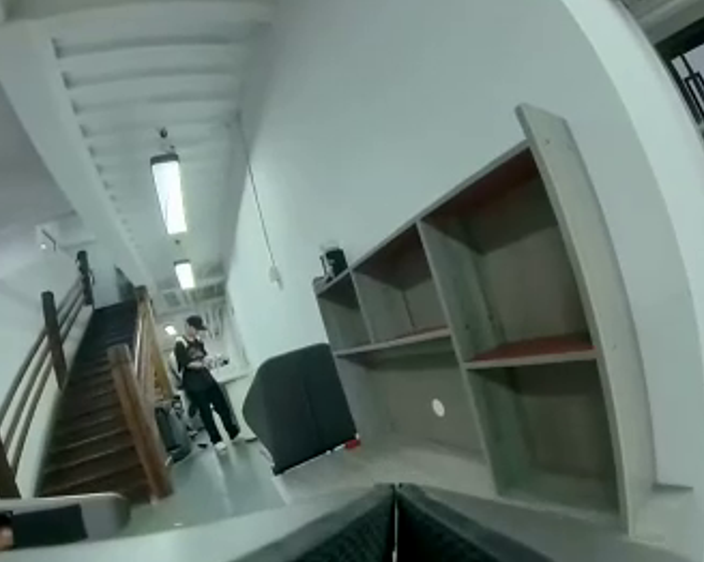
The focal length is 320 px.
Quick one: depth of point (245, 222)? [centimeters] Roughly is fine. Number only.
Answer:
276
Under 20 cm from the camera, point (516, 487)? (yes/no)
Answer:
No
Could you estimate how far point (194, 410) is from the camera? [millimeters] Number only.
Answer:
3624
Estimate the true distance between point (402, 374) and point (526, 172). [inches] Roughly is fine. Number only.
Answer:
28
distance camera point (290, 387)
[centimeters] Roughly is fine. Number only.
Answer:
113
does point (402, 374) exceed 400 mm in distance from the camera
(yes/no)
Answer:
Yes
